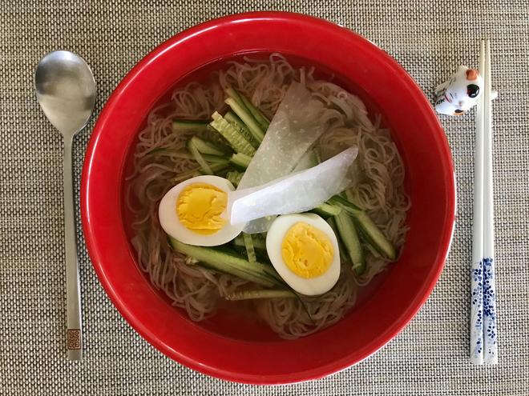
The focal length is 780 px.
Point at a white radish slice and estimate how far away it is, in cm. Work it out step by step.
Location: (285, 142)
Opposite edges: (245, 230), (309, 91)
Size in pixels = √((309 − 245)² + (230 − 91)²) = 153 px
Real size ≈ 10.3 cm
Depth = focal length × real size ÷ size in pixels = 780 × 10.3 ÷ 153 = 52.5 cm
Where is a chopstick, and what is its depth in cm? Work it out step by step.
Location: (482, 230)
Opposite edges: (482, 362), (487, 40)
Size in pixels = √((487 − 482)² + (362 − 40)²) = 322 px
Real size ≈ 21.6 cm
Depth = focal length × real size ÷ size in pixels = 780 × 21.6 ÷ 322 = 52.3 cm
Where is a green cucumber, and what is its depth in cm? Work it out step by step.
Location: (229, 263)
Opposite edges: (169, 242), (283, 282)
Size in pixels = √((283 − 169)² + (282 − 242)²) = 121 px
Real size ≈ 8.1 cm
Depth = focal length × real size ÷ size in pixels = 780 × 8.1 ÷ 121 = 52.2 cm
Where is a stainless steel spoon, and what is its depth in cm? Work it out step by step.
Location: (68, 118)
Opposite edges: (63, 51), (75, 358)
Size in pixels = √((75 − 63)² + (358 − 51)²) = 307 px
Real size ≈ 20.3 cm
Depth = focal length × real size ÷ size in pixels = 780 × 20.3 ÷ 307 = 51.6 cm
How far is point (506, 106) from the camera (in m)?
0.537
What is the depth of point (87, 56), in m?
0.523
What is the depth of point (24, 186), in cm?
52.1
